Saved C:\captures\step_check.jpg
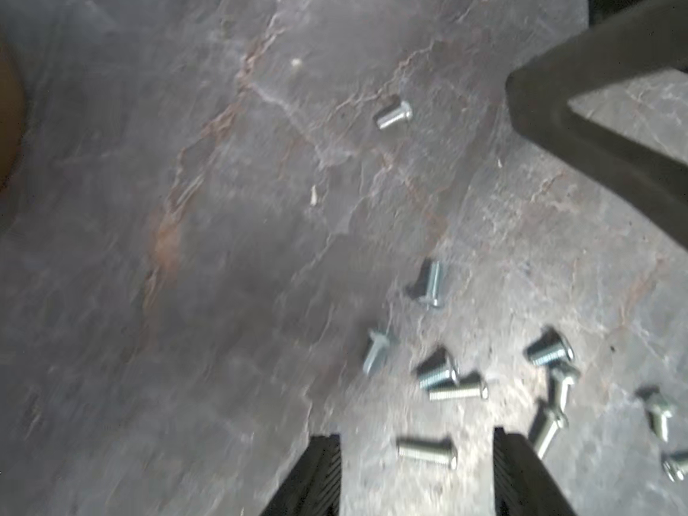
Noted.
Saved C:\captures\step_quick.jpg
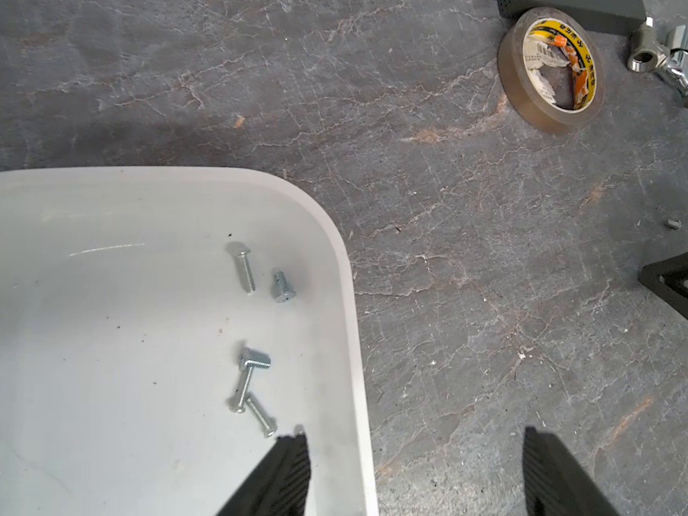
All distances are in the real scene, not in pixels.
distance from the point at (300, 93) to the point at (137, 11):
3.8 inches.
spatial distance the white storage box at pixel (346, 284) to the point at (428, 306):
3.8 inches.
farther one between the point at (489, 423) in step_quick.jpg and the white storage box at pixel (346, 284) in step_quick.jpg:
The point at (489, 423) in step_quick.jpg.
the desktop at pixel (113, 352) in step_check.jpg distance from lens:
6.2 inches.
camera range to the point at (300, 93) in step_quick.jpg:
10.3 inches.
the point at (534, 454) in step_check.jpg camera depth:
3.1 inches.
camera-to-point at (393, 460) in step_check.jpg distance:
6.0 inches.
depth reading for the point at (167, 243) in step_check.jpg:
6.1 inches.
